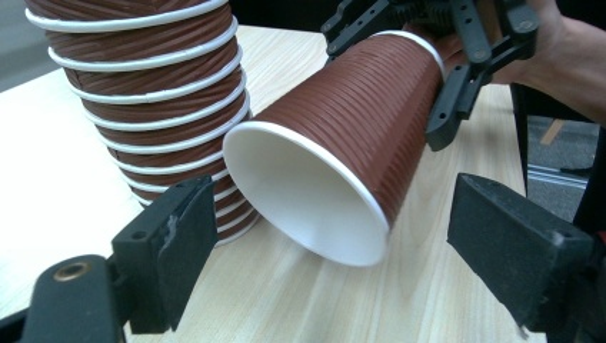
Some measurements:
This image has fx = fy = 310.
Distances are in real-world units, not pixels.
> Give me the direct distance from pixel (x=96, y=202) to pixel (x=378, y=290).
It comes to 8.8 in.
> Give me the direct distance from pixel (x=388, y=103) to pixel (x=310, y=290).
It comes to 4.6 in.
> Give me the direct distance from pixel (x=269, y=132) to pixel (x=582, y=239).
It comes to 3.4 in.
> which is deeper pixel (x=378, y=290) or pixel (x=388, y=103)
Pixel (x=378, y=290), I'd say.
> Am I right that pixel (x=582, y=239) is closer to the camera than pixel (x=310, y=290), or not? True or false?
True
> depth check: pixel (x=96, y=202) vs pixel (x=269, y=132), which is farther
Probably pixel (x=96, y=202).
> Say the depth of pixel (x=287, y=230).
Its depth is about 6.4 in.
